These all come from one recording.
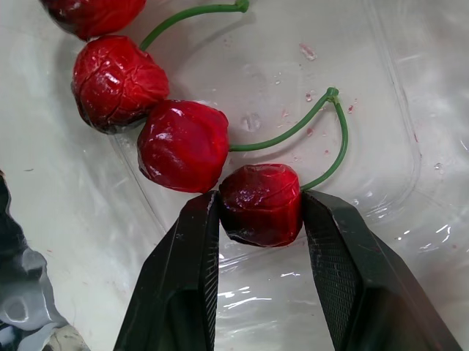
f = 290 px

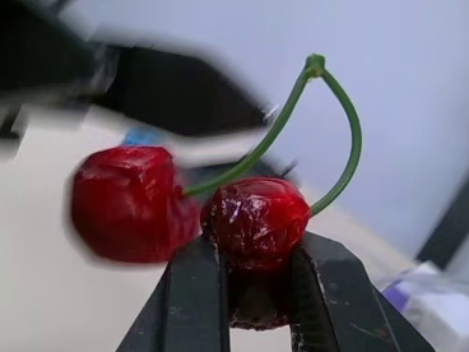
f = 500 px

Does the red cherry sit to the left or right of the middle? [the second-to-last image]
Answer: Left
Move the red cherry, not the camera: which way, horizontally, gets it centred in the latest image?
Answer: Right
